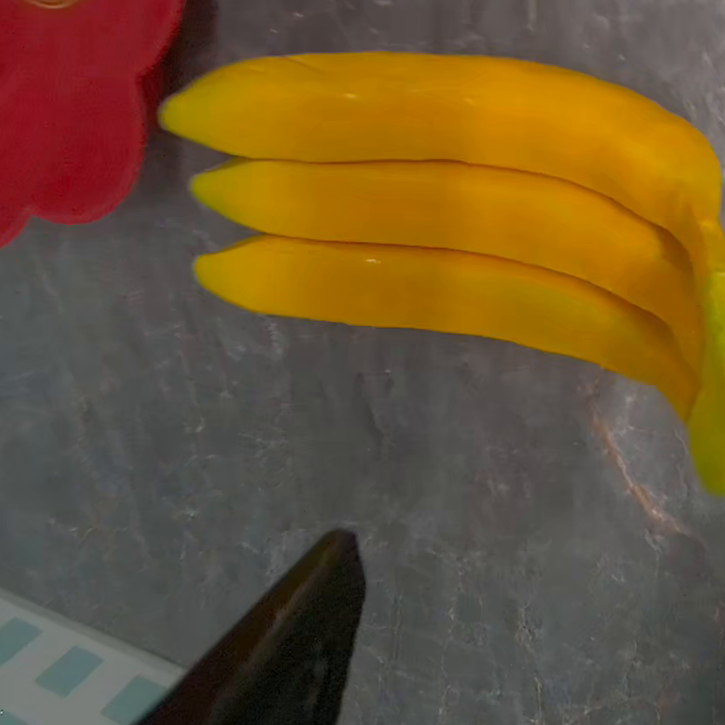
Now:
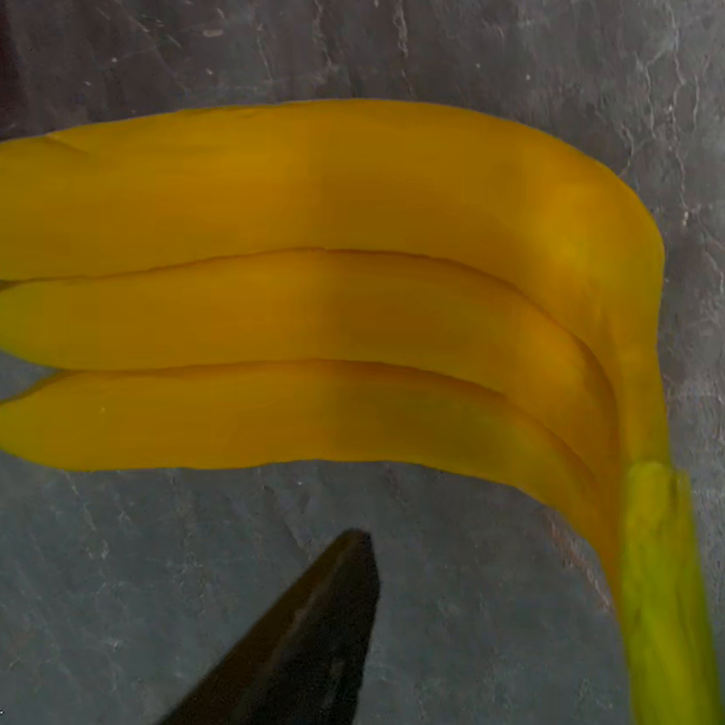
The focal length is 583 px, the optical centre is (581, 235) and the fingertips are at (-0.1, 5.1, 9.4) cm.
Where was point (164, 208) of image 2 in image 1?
[371, 116]
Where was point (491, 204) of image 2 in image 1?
[605, 131]
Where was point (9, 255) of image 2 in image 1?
[257, 136]
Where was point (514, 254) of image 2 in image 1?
[617, 168]
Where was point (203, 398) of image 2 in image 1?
[357, 269]
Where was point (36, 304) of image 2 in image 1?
[258, 178]
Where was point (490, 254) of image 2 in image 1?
[596, 171]
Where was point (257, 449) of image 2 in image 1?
[394, 314]
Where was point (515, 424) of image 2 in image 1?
[595, 304]
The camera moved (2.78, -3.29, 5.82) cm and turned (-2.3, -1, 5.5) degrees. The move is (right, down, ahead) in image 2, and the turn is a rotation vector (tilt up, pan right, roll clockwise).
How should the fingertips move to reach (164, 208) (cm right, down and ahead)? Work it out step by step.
Match in image 1: (371, 116)
Lens distortion: small
Corrected for the turn = (371, 116) rotated by (2.3, 1, -5.5) degrees = (369, 113)
Shift in x = 369 − 164 = 205 px
Pixels from centre = 369 − 581 = -212 px
Depth = (focal length × move right − pixels from centre × move ahead) ÷ shift = (583 × 2.78 − (-212) × 5.82) ÷ 205 = (1620.74 − (-1233.84)) ÷ 205 = 2854.58 ÷ 205 = 13.9 cm
Right of the camera = (x − centre x) × depth ÷ focal length = (164 − 581) × 13.9 ÷ 583 = -9.9 cm
Down from the camera = (y − centre y) × depth ÷ focal length = (208 − 235) × 13.9 ÷ 583 = -0.6 cm
Offset = (right, down, depth) − fingertips = (-9.9, -0.6, 13.9) − (-0.1, 5.1, 9.4) = (-9.8, -5.7, 4.5) cm
If I closed now, would that point be between the fingertips? no
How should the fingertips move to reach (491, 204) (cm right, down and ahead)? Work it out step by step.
Match in image 1: (605, 131)
Lens distortion: small
Corrected for the turn = (605, 131) rotated by (2.3, 1, -5.5) degrees = (604, 104)
Shift in x = 604 − 491 = 113 px
Pixels from centre = 604 − 581 = 23 px
Depth = (focal length × move right − pixels from centre × move ahead) ÷ shift = (583 × 2.78 − 23 × 5.82) ÷ 113 = (1620.74 − 133.86) ÷ 113 = 1486.88 ÷ 113 = 13.2 cm
Right of the camera = (x − centre x) × depth ÷ focal length = (491 − 581) × 13.2 ÷ 583 = -2.0 cm
Down from the camera = (y − centre y) × depth ÷ focal length = (204 − 235) × 13.2 ÷ 583 = -0.7 cm
Offset = (right, down, depth) − fingertips = (-2.0, -0.7, 13.2) − (-0.1, 5.1, 9.4) = (-1.9, -5.8, 3.8) cm
If I closed now, would that point be between the fingertips? no
